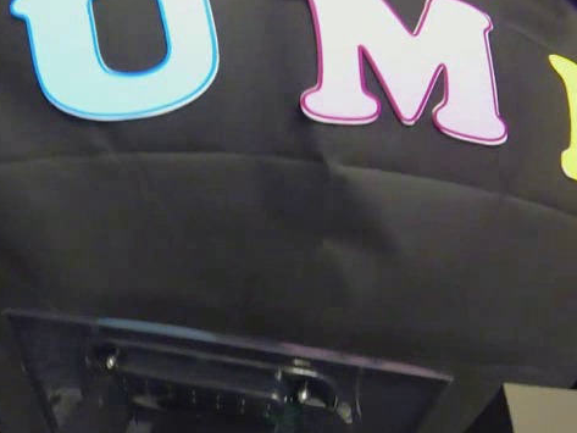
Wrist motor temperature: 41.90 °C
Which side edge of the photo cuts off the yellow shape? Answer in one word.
Right
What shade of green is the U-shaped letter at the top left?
It's light blue, not green.
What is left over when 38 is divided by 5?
The remainder is 3.
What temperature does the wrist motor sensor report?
The wrist motor sensor reports 41.90 °C.
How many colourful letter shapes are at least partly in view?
Three letter shapes
Based on this photo, what's the distance between the point at [389, 289] and the spot @ [226, 397]? (in cm)
47.8 cm.
